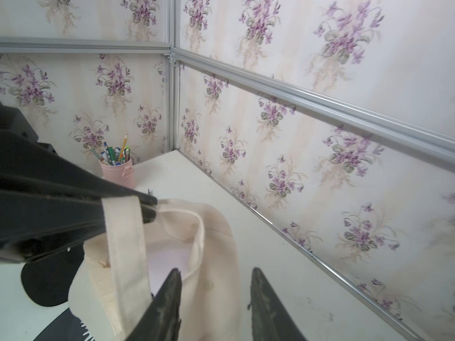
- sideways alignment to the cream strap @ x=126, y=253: 4 cm to the left
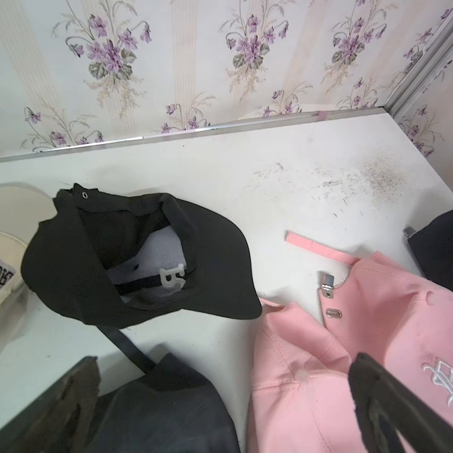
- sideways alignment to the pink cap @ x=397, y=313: 21 cm to the right
